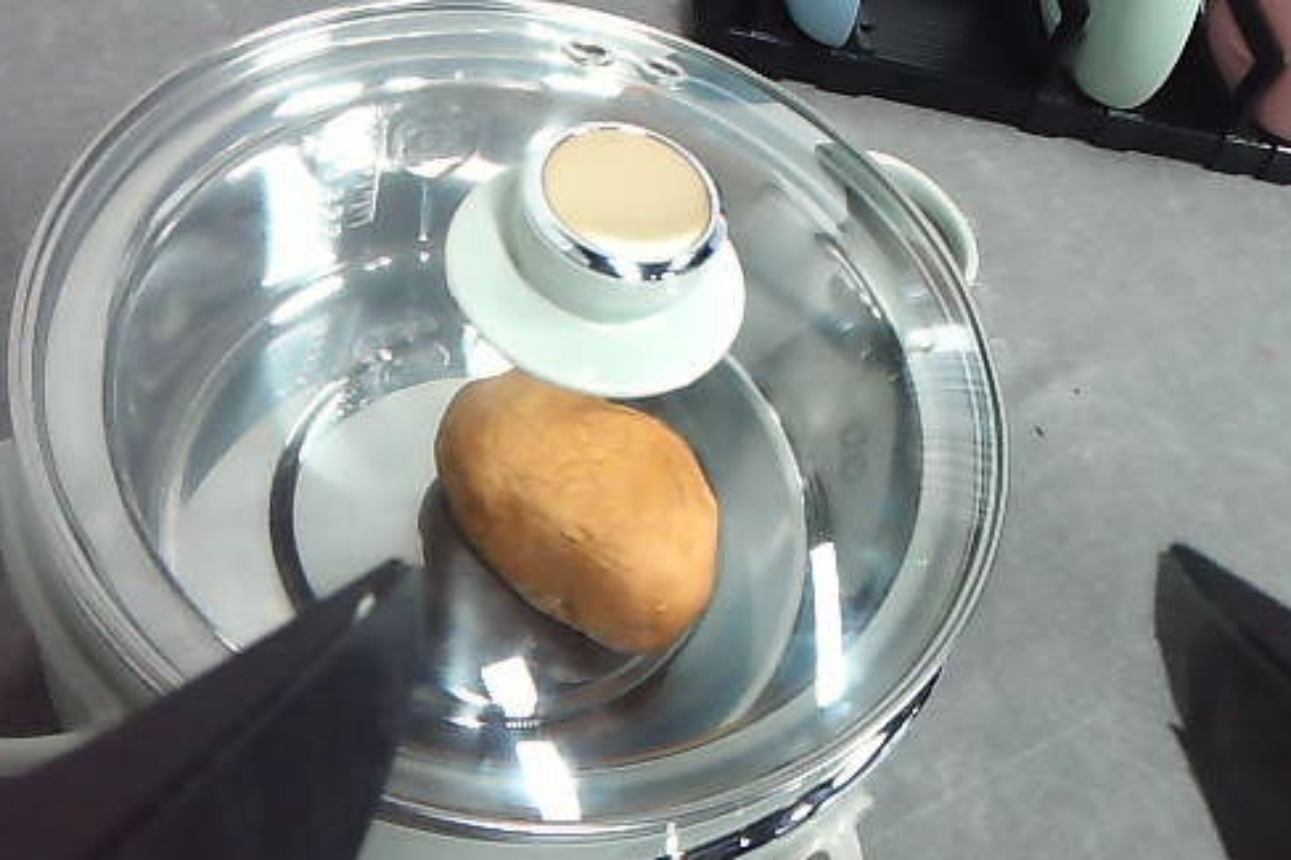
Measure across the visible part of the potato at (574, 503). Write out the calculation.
Real span: about 8.6 cm
Opposite edges: (437, 435), (712, 573)
Span in the image = sqrt((712 - 437)^2 + (573 - 435)^2) = 308 px
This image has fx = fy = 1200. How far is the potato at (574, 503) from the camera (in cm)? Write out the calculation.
Distance = focal length * real span / span in the image = 1200 * 8.6 / 308 = 33.5 cm
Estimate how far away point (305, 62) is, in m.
0.336
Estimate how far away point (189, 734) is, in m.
0.088
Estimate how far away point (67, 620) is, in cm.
24.0
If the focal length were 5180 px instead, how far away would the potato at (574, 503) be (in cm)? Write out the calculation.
Distance = focal length * real span / span in the image = 5180 * 8.6 / 308 = 144.6 cm
